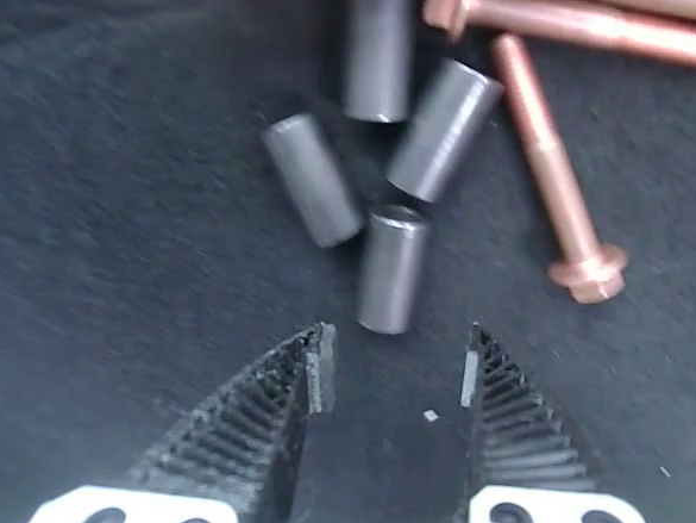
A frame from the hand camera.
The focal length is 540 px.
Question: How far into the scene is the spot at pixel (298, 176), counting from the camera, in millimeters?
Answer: 152 millimeters

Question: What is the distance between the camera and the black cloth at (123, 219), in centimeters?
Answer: 18.3 centimeters

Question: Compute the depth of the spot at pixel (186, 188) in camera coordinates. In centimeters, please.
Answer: 17.5 centimeters

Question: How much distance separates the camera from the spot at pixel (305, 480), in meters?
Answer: 0.217 meters

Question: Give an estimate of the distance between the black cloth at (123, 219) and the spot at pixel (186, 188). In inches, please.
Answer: 1.0 inches

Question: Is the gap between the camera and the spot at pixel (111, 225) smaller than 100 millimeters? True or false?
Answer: false

